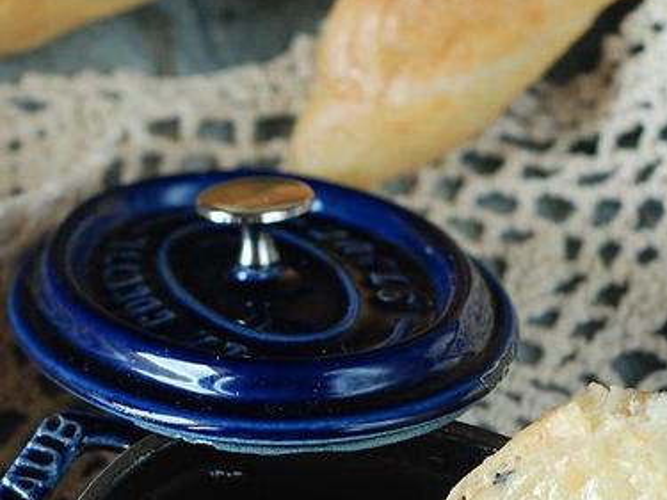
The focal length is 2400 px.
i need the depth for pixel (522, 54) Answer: Along the camera's viewing axis, pixel (522, 54) is 500 mm out.
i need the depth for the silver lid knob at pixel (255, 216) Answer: Along the camera's viewing axis, the silver lid knob at pixel (255, 216) is 416 mm out.
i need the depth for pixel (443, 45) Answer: Along the camera's viewing axis, pixel (443, 45) is 490 mm out.
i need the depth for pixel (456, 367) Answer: Along the camera's viewing axis, pixel (456, 367) is 409 mm out.
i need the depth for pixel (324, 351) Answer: Along the camera's viewing axis, pixel (324, 351) is 407 mm out.
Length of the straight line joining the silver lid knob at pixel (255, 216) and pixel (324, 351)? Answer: The distance from the silver lid knob at pixel (255, 216) to pixel (324, 351) is 29 mm.
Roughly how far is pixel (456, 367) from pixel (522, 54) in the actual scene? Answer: Straight-line distance, pixel (456, 367) to pixel (522, 54): 115 mm.
